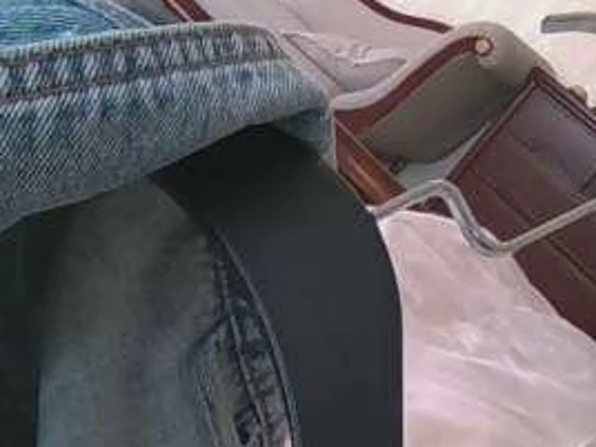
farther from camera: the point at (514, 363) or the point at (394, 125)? the point at (394, 125)
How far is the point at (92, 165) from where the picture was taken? ~7.1 inches
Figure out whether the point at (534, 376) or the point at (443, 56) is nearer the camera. the point at (534, 376)
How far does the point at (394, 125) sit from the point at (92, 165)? ~119.4 inches
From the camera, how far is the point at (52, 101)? ~6.9 inches
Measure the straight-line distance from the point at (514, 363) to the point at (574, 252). ~79.0 inches
